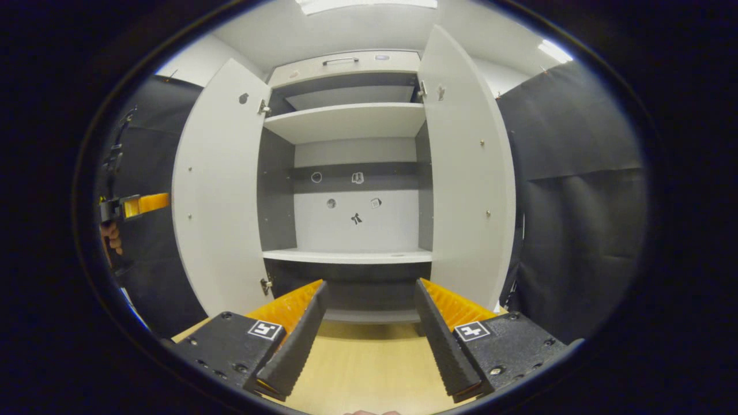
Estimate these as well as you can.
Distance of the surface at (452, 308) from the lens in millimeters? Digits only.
94
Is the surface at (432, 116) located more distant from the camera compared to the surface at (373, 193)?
nope
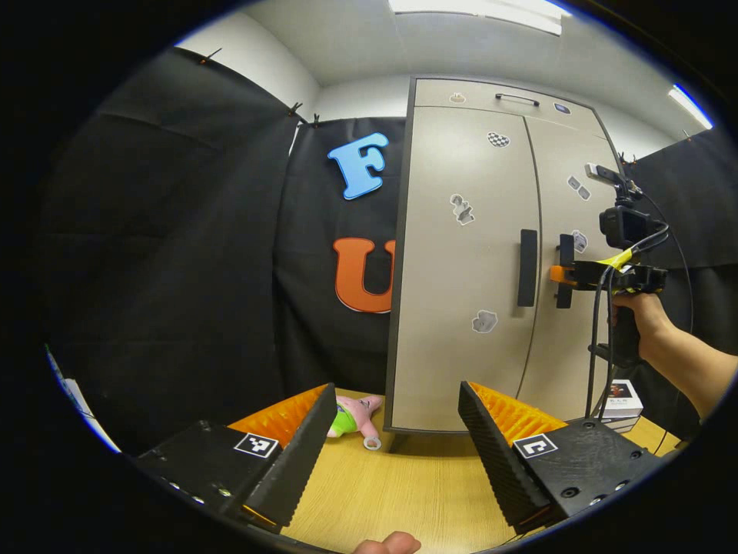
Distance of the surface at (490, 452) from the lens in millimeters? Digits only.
70
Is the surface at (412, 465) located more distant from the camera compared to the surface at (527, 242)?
yep
